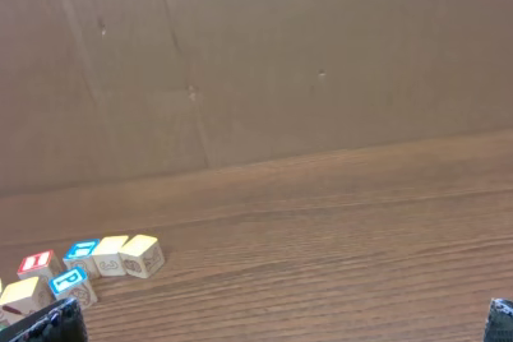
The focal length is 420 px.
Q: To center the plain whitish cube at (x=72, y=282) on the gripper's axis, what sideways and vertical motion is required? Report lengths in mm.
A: 199mm left and 185mm down
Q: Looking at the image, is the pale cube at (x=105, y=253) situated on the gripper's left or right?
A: left
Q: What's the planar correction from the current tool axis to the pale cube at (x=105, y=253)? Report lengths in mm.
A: 183mm left and 181mm down
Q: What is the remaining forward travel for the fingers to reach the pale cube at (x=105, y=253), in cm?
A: 27.6cm
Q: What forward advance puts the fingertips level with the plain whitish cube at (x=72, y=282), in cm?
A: 23.4cm
